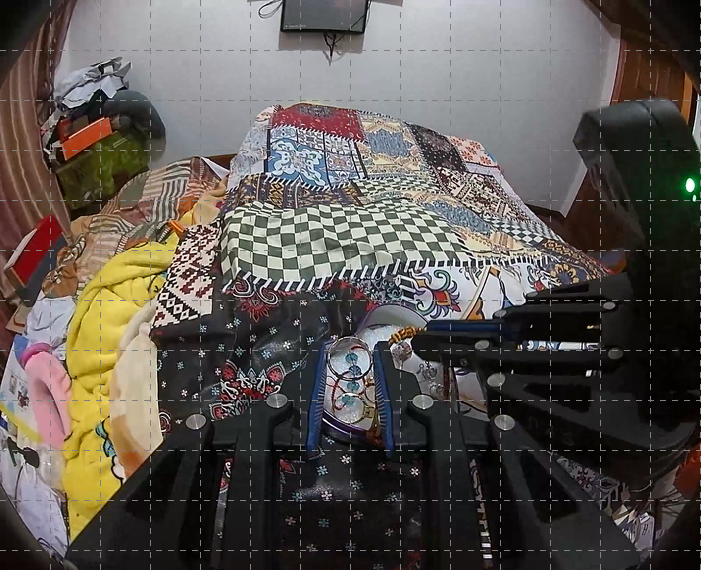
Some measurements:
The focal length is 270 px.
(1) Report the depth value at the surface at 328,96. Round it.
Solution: about 115 cm
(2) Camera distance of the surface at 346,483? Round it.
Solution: about 13 cm
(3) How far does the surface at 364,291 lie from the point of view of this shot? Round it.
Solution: about 23 cm
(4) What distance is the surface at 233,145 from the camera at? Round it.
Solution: about 127 cm
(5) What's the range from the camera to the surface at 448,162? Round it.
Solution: about 64 cm
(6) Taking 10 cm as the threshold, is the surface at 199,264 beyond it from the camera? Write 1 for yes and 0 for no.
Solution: 1
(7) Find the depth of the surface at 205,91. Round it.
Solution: about 99 cm
